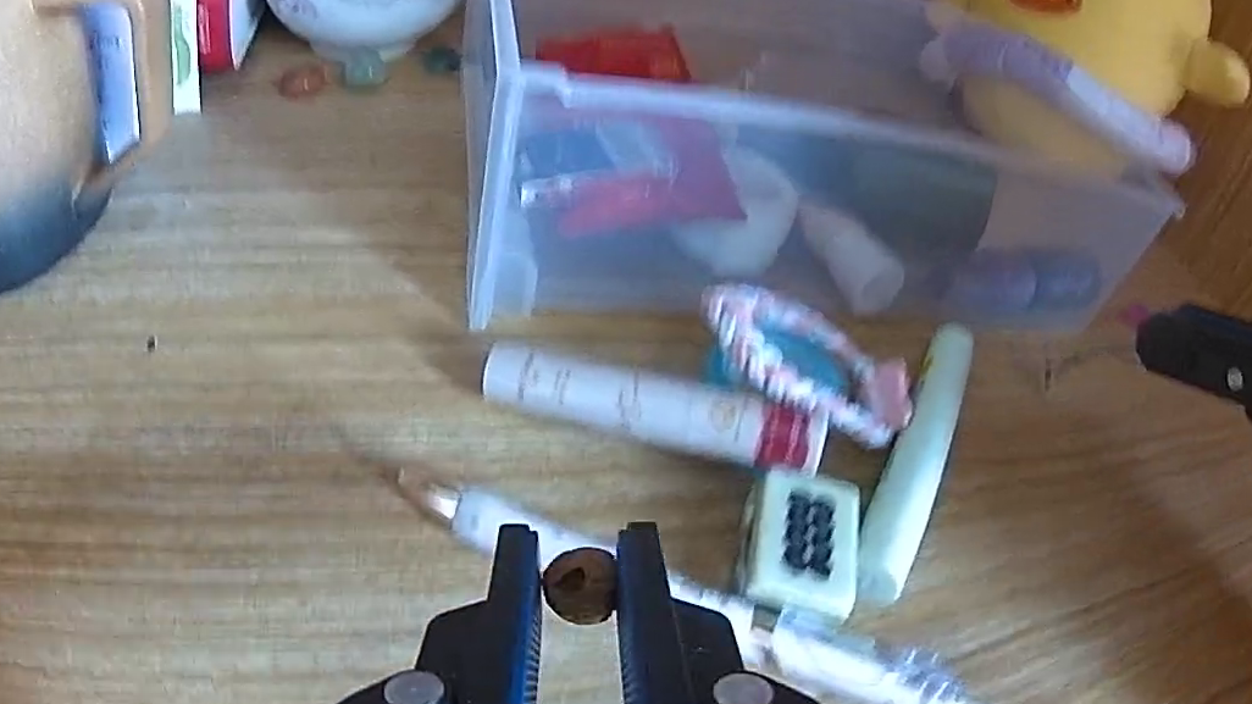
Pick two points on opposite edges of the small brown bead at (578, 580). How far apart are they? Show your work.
Physical size ≈ 1.2 cm
Opposite edges: (578, 549), (580, 626)
Size in the image = √((580 - 578)² + (626 - 549)²) = 77 px
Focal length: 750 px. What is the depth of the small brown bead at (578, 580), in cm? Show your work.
Distance = focal length · physical size / size in the image = 750 · 1.2 / 77 = 11.7 cm
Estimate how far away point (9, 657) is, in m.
0.117
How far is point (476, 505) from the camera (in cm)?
15.8
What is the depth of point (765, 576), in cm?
15.1
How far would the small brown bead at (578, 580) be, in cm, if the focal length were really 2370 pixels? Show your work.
Distance = focal length · physical size / size in the image = 2370 · 1.2 / 77 = 36.9 cm
